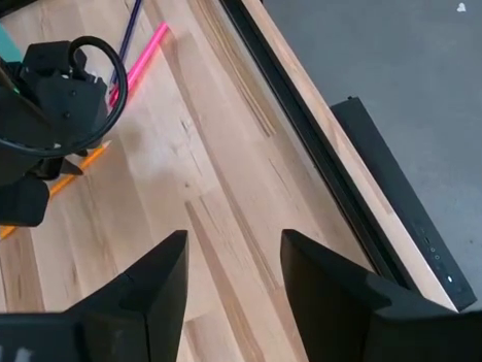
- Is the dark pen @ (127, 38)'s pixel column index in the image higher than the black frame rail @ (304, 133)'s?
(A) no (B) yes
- (A)
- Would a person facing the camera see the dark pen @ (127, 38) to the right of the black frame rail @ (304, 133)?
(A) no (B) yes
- (B)
